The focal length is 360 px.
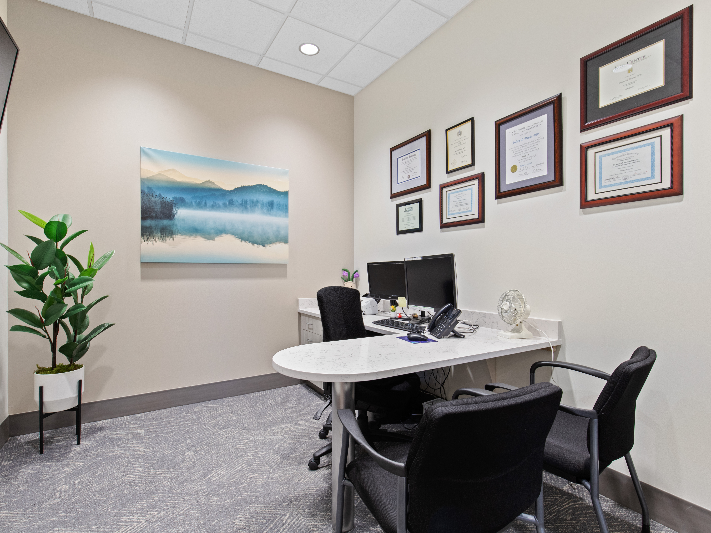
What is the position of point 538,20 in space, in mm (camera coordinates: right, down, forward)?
(1121, -1505, 2156)

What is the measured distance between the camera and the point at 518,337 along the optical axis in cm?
200

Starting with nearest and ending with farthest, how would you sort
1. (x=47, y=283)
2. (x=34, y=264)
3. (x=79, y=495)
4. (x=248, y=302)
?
(x=79, y=495) → (x=34, y=264) → (x=47, y=283) → (x=248, y=302)

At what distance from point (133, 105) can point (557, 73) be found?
10.4 ft

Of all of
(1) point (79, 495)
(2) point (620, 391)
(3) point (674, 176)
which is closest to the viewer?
(2) point (620, 391)

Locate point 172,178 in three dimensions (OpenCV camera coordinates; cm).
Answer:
(-157, -75, 312)

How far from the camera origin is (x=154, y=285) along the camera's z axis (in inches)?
121

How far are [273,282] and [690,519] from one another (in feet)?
10.5

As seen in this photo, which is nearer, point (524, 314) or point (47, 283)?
point (524, 314)

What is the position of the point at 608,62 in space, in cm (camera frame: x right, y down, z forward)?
(131, -106, 182)

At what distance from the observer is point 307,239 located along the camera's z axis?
375cm

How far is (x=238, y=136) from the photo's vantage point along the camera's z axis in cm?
343

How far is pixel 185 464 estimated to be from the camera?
7.10 feet

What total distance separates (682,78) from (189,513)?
304 centimetres

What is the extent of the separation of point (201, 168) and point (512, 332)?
2.87 metres

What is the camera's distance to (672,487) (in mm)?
1580

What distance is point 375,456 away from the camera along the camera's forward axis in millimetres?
1017

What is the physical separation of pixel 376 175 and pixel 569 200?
6.60 ft

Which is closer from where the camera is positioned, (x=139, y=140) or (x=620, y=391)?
(x=620, y=391)

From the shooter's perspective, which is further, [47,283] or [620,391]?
[47,283]

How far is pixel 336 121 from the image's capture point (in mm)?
3967

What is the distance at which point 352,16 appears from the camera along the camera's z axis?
274cm

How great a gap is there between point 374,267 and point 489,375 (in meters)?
1.36
